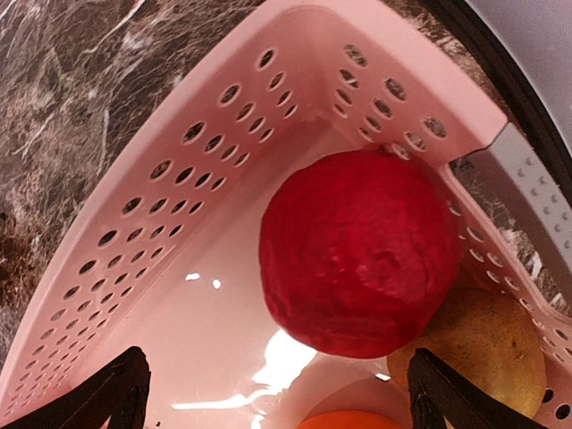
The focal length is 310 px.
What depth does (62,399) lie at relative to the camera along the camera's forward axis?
55 mm

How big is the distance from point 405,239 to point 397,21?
0.185ft

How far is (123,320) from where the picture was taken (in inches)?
6.58

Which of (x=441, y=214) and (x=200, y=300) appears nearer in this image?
(x=441, y=214)

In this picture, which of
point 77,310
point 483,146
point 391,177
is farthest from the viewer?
point 77,310

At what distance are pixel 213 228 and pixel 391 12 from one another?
0.407 feet

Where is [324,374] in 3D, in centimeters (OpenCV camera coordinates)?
(2.5, 8.5, 14.8)

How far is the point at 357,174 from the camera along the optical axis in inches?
3.36

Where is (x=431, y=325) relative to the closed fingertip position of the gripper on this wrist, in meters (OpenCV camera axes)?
(0.061, -0.008, 0.013)

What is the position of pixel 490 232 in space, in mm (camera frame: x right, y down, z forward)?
(76, 6, 91)

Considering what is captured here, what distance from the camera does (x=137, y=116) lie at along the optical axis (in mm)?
162

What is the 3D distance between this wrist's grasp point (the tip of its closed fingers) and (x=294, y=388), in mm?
73

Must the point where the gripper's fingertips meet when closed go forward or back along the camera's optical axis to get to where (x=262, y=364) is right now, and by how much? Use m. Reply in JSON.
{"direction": "forward", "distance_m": 0.060}

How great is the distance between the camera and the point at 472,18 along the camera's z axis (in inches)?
5.13

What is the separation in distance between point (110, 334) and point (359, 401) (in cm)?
15.8

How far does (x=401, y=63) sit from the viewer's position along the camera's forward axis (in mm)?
62

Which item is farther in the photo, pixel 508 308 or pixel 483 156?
pixel 508 308

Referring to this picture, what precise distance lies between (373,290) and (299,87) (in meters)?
0.078

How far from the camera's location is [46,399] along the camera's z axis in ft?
0.503

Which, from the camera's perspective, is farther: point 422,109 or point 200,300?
point 200,300

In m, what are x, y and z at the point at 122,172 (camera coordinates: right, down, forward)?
(-0.041, -0.011, 0.074)

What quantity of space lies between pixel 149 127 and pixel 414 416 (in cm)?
12.3

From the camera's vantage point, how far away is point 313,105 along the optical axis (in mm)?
135

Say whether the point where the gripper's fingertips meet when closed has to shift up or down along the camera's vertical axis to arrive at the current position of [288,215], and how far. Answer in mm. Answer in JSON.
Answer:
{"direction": "up", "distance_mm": 52}

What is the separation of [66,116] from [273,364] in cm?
20.8

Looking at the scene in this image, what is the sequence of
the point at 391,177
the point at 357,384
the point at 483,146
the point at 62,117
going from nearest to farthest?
1. the point at 483,146
2. the point at 391,177
3. the point at 357,384
4. the point at 62,117

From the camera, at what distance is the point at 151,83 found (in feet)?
0.524
